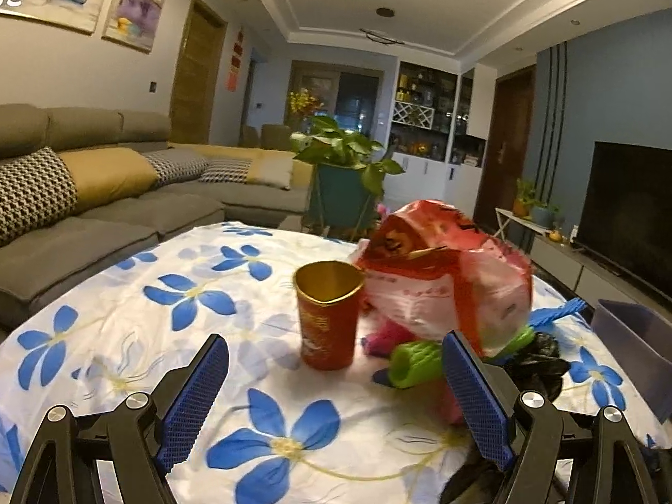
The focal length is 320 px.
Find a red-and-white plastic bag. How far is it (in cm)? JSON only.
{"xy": [447, 279], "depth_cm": 21.6}
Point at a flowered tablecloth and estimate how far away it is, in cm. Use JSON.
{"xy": [132, 341], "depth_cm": 22.1}
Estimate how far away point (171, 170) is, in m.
1.72
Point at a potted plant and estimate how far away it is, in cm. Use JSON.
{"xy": [349, 170], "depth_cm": 69.2}
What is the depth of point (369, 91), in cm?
449.1
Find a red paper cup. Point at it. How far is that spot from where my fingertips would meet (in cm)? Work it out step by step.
Where the fingertips would meet: pixel (336, 339), depth ≈ 13.1 cm
Red paper cup: pixel (329, 320), depth ≈ 23.5 cm
Forward = object depth - fingertip depth = 23.5 - 13.1 = 10.4 cm
Right of the fingertips ≈ -0.6 cm
Down from the fingertips ≈ 1.3 cm
Total distance = √(forward² + right² + down²) = √(10.4² + (-0.6)² + 1.3²) = 10.5 cm
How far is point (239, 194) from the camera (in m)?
1.76
